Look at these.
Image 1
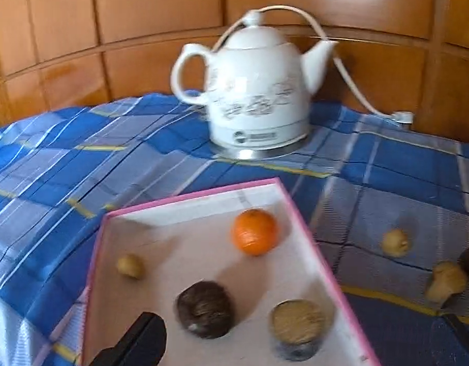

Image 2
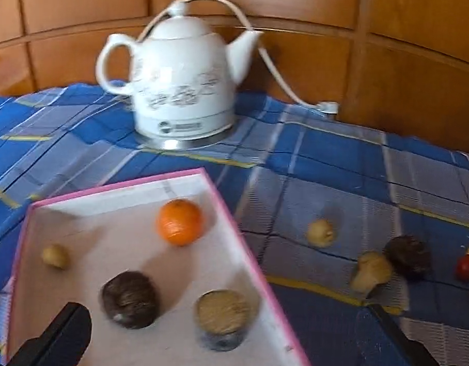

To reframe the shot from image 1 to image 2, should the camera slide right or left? Right.
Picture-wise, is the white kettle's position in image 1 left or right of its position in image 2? Right.
